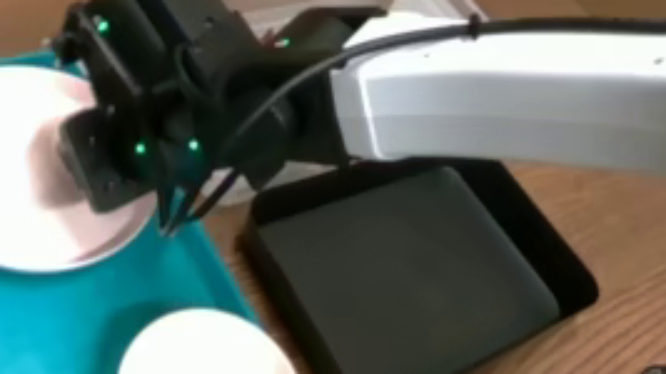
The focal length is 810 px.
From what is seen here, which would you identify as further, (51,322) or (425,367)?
(425,367)

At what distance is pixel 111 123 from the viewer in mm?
497

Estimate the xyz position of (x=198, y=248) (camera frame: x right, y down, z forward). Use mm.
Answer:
(-102, 45, 609)

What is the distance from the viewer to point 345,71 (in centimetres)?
38.0

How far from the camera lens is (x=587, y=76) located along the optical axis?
334 mm

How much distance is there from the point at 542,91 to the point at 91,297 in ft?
1.143

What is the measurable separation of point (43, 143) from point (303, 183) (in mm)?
206

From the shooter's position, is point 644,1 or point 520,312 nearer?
point 520,312

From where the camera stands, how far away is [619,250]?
2.695ft

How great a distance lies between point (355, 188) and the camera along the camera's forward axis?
0.714m

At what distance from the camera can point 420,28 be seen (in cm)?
38.7

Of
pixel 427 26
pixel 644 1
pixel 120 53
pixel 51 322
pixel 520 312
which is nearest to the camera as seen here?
pixel 427 26

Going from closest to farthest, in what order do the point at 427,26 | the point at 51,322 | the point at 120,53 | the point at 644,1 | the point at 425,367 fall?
the point at 427,26
the point at 120,53
the point at 51,322
the point at 425,367
the point at 644,1

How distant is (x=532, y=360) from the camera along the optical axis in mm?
693

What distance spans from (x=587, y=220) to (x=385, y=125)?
496 mm

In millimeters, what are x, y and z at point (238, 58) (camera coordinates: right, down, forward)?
(-51, -68, 422)

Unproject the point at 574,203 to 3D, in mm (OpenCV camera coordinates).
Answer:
(236, 14, 838)

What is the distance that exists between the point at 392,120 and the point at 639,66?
11.0 cm

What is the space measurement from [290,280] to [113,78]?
0.214m

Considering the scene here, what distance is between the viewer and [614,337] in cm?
74.8

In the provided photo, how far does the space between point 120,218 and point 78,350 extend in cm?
10.6

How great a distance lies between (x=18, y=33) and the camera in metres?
0.669

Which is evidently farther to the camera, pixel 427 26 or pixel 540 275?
pixel 540 275
